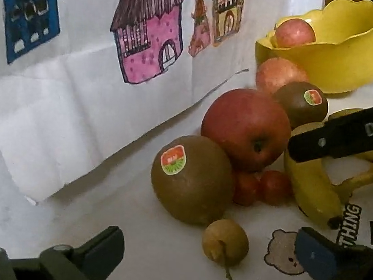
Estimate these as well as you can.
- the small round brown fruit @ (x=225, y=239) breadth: 2.9 cm
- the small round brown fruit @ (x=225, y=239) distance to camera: 17.7 cm
